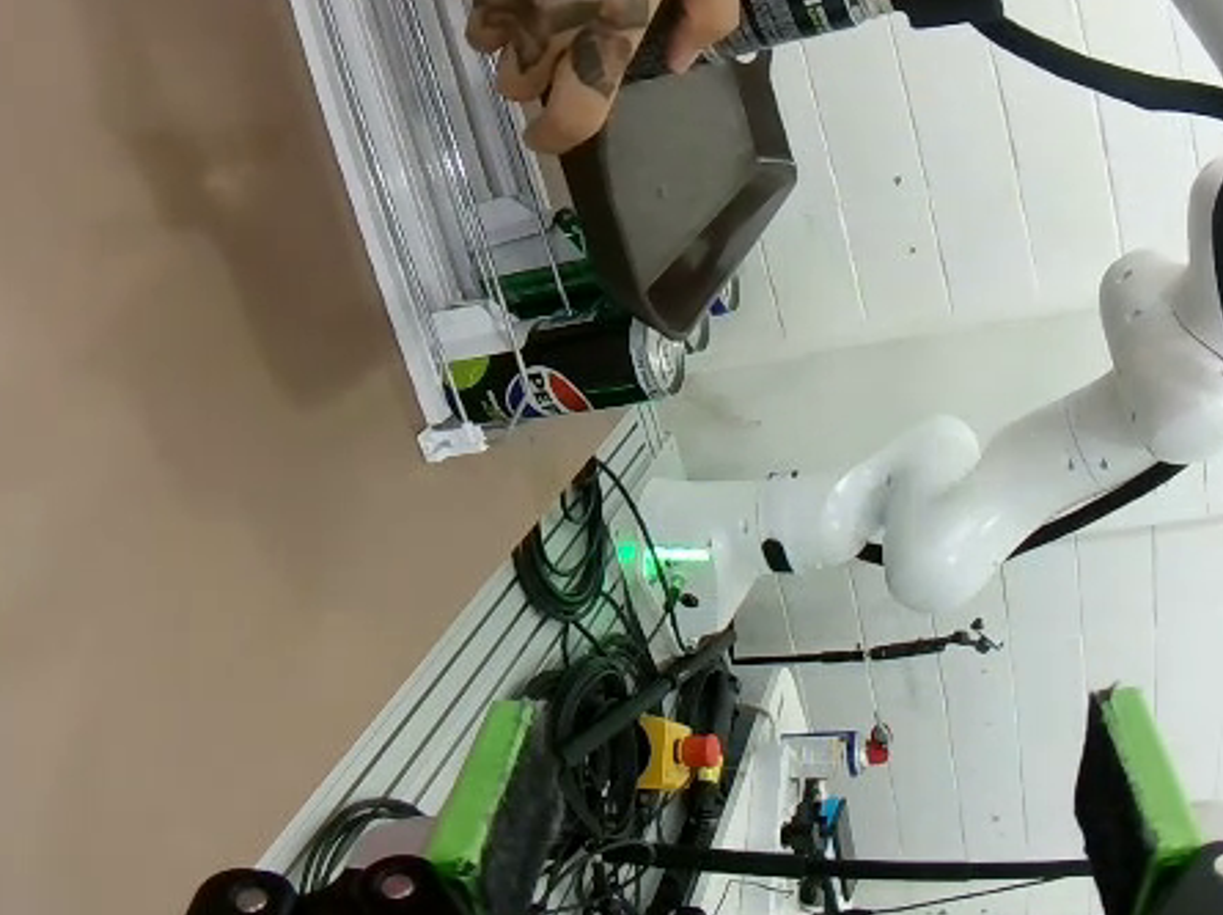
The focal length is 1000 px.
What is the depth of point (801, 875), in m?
0.803
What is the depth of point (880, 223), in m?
1.994
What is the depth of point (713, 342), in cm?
223.0
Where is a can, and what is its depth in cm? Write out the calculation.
Position in the image: (592, 364)
Edges: (453, 385), (683, 347)
Apparent size = √((683 − 453)² + (385 − 347)²) = 233 px
Actual size ≈ 13.6 cm
Distance from the camera = focal length × actual size / apparent size = 1000 × 13.6 / 233 = 58.4 cm
